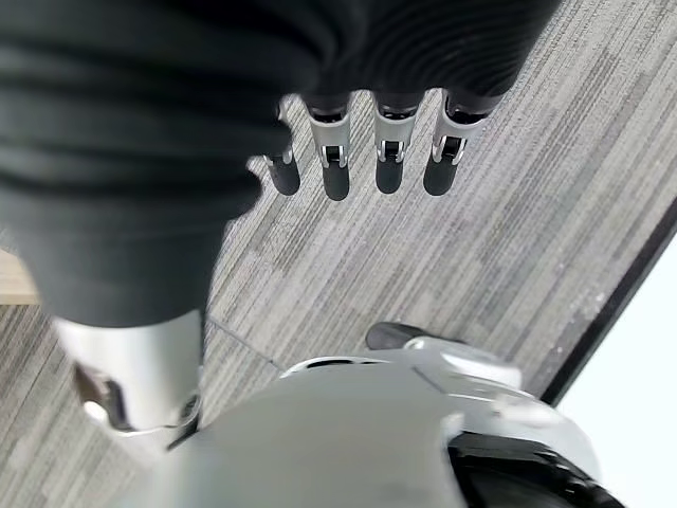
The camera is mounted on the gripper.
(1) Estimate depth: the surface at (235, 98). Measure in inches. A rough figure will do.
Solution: I'd estimate 2 in.
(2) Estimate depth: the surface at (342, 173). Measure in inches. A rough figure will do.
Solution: I'd estimate 7 in.
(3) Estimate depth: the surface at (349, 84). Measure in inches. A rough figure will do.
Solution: I'd estimate 3 in.
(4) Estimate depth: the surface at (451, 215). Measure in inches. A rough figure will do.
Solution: I'd estimate 23 in.
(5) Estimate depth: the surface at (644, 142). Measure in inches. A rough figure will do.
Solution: I'd estimate 21 in.
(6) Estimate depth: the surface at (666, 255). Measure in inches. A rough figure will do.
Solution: I'd estimate 21 in.
